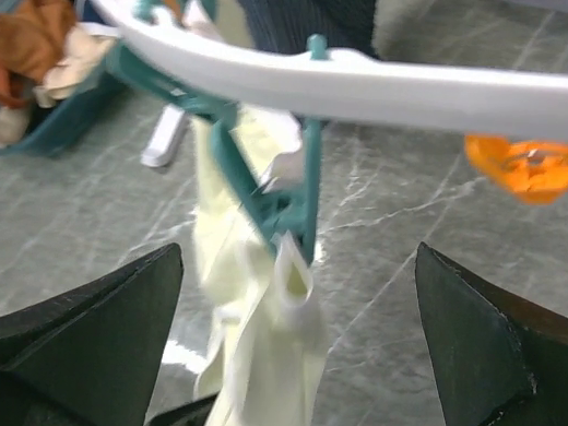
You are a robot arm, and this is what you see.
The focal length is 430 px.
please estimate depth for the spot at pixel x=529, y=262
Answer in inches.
18.8 in from the camera.
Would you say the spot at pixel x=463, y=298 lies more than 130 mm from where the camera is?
No.
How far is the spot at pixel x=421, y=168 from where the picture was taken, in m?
0.533 m or so.
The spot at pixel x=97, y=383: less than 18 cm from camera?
Yes.
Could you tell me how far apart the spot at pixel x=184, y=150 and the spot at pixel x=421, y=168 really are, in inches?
Around 12.9 in, point to point.
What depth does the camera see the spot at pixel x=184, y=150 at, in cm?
Roughly 61.5 cm from the viewpoint.
